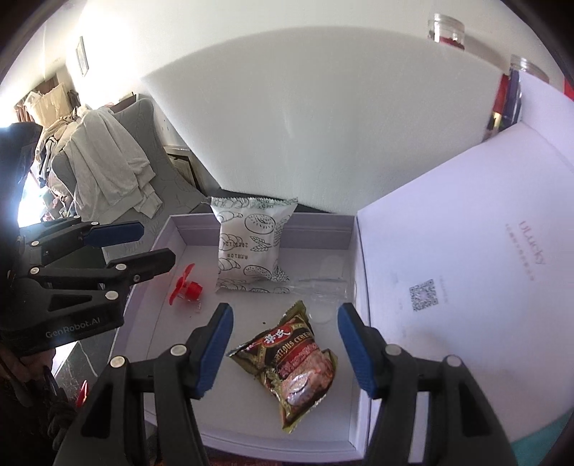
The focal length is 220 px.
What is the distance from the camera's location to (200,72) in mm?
148

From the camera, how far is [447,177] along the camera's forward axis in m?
0.146

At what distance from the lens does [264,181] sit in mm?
293

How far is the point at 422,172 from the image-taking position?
18.0 centimetres

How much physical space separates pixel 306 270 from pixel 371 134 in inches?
6.23

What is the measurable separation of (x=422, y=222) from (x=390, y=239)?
32 millimetres

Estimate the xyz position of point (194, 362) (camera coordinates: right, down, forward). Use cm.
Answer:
(-3.0, 3.8, 6.2)

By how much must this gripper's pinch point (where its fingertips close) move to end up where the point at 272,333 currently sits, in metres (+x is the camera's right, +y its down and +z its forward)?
(-0.012, 0.035, 0.046)

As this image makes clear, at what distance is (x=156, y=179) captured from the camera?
69.7 cm

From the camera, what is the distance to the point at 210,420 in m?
0.151

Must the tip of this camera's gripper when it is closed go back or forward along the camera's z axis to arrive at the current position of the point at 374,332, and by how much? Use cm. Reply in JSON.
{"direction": "back", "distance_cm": 4.8}

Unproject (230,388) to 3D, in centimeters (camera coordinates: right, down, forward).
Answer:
(-5.1, 13.1, 17.2)

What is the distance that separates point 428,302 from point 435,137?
0.142 meters

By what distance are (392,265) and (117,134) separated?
0.883m

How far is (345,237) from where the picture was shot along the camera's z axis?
0.796 feet

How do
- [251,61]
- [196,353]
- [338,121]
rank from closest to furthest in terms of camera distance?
[196,353]
[251,61]
[338,121]

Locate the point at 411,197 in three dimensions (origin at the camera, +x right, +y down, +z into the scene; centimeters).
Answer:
(11.3, -4.6, 17.1)

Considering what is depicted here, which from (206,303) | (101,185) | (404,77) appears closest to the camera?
(404,77)

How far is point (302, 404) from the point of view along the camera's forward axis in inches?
5.15

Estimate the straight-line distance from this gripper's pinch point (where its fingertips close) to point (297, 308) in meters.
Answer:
0.076

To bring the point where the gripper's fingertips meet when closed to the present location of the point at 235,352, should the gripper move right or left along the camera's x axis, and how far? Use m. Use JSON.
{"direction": "left", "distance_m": 0.044}

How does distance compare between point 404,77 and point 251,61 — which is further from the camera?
point 251,61

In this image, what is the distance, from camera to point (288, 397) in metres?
0.136

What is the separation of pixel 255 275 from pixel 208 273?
0.075 m

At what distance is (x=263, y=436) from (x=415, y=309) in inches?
6.47

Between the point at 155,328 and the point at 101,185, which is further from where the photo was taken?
the point at 101,185

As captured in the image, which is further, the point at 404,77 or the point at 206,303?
the point at 206,303
